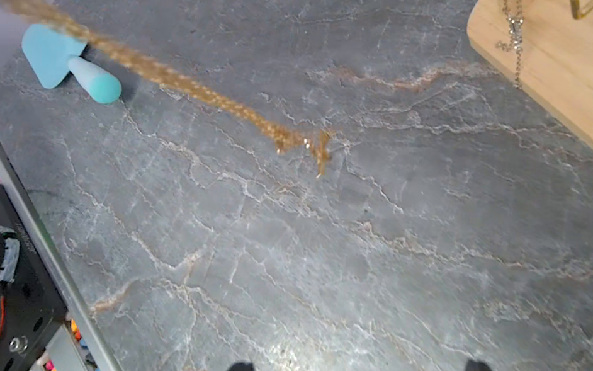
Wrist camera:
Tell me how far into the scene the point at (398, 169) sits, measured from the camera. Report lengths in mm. Approximately 254 mm.
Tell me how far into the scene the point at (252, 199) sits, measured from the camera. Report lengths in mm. Approximately 305 mm.
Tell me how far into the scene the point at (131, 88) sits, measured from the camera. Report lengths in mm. Approximately 417 mm.
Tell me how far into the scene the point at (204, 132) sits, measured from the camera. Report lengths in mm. Approximately 349 mm.
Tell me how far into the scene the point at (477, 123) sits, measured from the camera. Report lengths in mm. Approximately 235 mm.
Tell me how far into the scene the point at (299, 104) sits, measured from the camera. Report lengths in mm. Approximately 309 mm.
